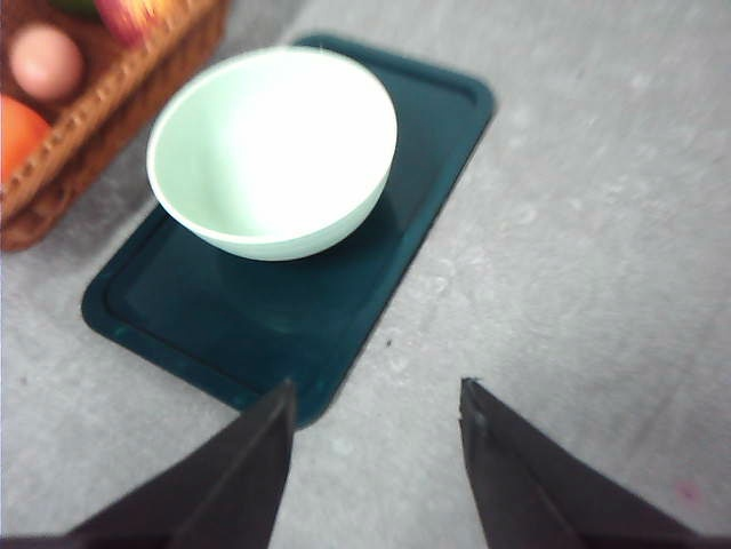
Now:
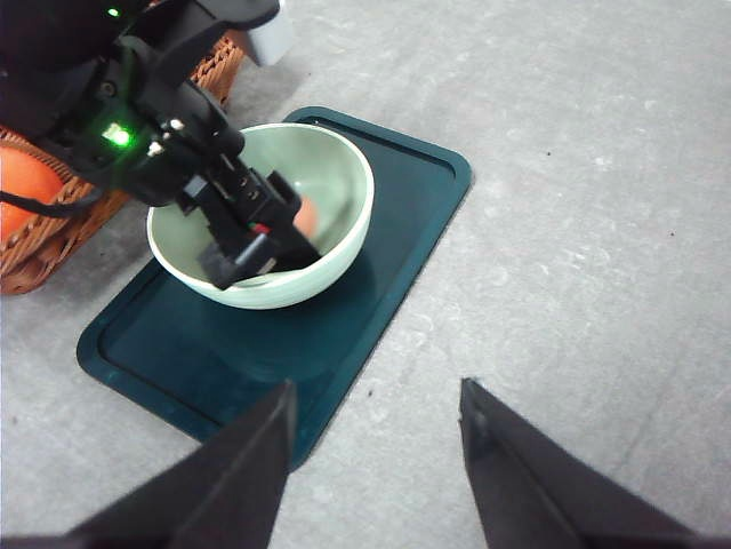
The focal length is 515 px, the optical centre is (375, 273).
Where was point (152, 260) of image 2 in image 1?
[156, 209]
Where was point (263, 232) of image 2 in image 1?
moved
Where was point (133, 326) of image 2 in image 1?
[138, 279]
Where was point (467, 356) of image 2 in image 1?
[492, 301]
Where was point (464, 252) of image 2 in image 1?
[486, 188]
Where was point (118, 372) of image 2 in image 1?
[126, 328]
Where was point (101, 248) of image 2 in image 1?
[100, 200]
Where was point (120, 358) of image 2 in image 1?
[127, 313]
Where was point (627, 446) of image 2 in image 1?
[666, 392]
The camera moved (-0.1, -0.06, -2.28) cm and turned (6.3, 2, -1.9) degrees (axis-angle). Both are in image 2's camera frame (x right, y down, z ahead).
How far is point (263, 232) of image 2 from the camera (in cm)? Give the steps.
Same point in image 1: it moved, so can't triangulate
Estimated depth ≈ 26.4 cm
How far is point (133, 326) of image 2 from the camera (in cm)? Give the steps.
Same point in image 1: (138, 279)
Lens distortion: small
Without the rotation = (138, 279) rotated by (-6.3, -2, 1.9) degrees = (113, 328)
Disparity in x = 113 - 133 = -20 px
Pixels from centre = 113 - 375 = -262 px
Depth = (focal length * move right - pixels from centre * move ahead) / disparity = (515 * (-0.1) - (-262) * (-2.28)) / (-20) = (-51.5 - 597.36) / (-20) = -648.86 / (-20) = 32.4 cm
